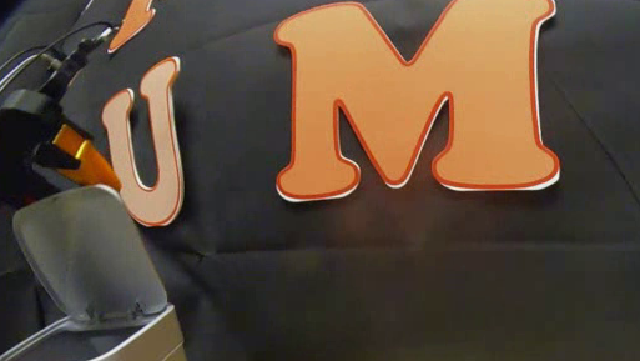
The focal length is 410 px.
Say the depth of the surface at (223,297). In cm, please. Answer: 60.7 cm
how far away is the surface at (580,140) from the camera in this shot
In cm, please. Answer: 38.2 cm
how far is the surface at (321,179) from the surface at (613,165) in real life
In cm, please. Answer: 35.5 cm
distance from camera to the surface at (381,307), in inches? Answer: 19.5 in
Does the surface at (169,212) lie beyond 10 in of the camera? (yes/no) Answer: yes
